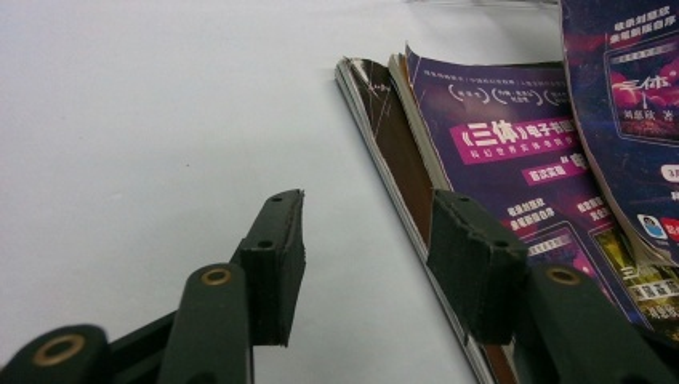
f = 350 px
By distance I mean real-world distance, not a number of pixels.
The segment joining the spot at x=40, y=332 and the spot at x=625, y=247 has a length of 258 mm.
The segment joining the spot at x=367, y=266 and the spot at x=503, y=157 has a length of 104 mm.
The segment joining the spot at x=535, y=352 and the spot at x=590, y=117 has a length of 203 mm.
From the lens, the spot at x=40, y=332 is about 113 mm away.
